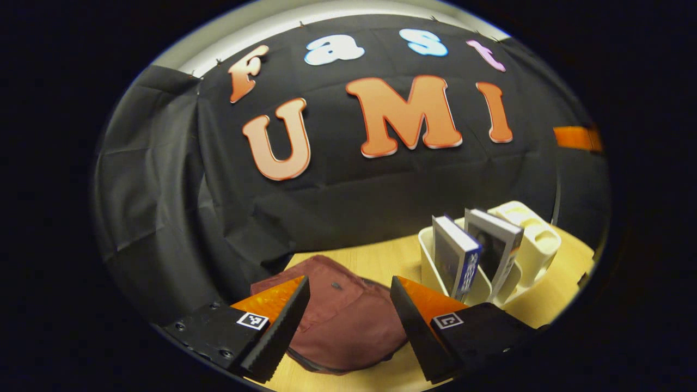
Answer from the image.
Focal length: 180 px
### How much distance separates the camera from the spot at pixel (428, 266), in centimeters?
around 34.5 cm

### What depth would a depth sensor at the camera report for the maroon schoolbag at (340, 316), in centimeters?
around 32.4 cm

### Given the spot at pixel (435, 145) and the spot at pixel (335, 207), return the one closer to the camera.
the spot at pixel (435, 145)

### From this vantage point, how far off is the spot at pixel (248, 153), in centimeters?
around 59.6 cm

